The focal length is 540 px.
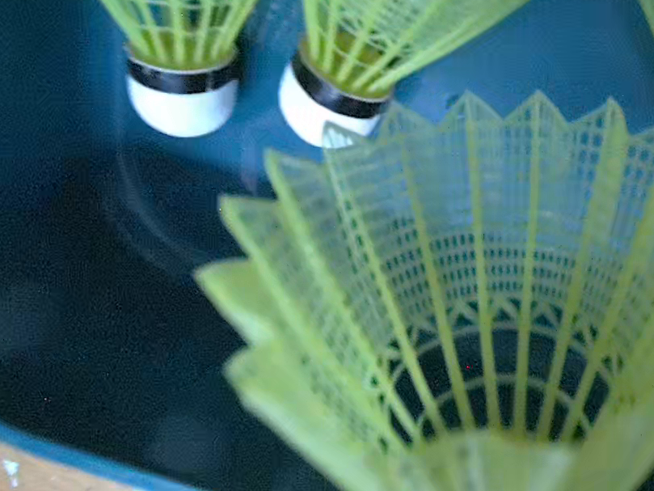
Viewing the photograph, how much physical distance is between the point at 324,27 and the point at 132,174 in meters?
0.089

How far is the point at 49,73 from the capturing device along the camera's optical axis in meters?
0.167

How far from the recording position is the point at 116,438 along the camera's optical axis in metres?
0.153

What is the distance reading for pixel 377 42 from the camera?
0.409 feet

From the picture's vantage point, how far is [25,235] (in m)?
0.174

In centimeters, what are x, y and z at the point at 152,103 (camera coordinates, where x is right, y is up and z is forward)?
(-4.3, 3.5, 15.7)

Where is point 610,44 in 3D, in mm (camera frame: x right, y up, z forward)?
(73, 48, 123)

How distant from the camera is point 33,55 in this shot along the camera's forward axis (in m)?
0.161

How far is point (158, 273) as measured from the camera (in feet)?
0.641

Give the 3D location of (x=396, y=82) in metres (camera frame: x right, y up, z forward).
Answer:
(0.018, 0.039, 0.134)

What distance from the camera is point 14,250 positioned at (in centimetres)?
17.1

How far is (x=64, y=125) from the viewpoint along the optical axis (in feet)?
0.582

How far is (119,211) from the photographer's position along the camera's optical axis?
19.5 cm
